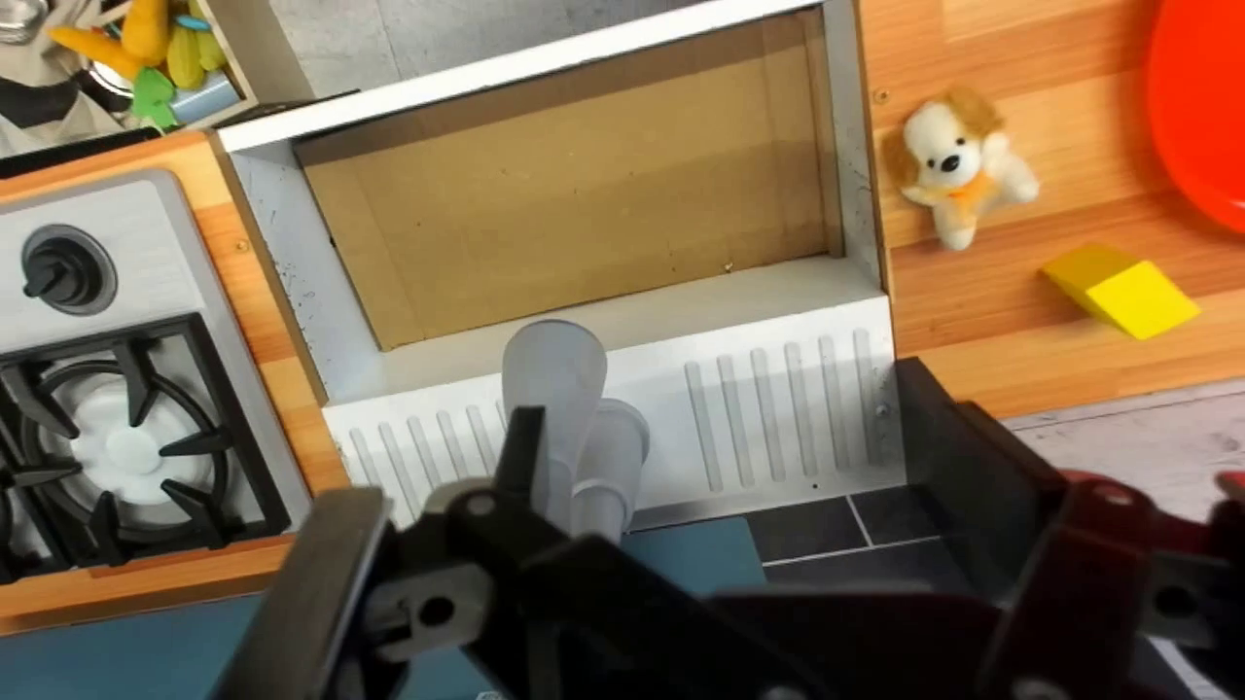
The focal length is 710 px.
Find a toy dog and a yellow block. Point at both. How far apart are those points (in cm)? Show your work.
Toy dog: pixel (957, 171), depth ≈ 31.0 cm
Yellow block: pixel (1113, 283), depth ≈ 31.5 cm
Difference in the image plane ≈ 8.6 cm
Depth difference = 31.5 - 31.0 = 0.5 cm
Straight-line distance = √(difference in the image plane² + depth difference²) = √(8.6² + 0.5²) = 8.6 cm
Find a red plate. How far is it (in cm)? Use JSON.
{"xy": [1194, 79], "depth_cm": 30.7}
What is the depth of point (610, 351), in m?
0.394
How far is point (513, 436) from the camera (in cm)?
13.7
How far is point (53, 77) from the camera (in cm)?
83.5
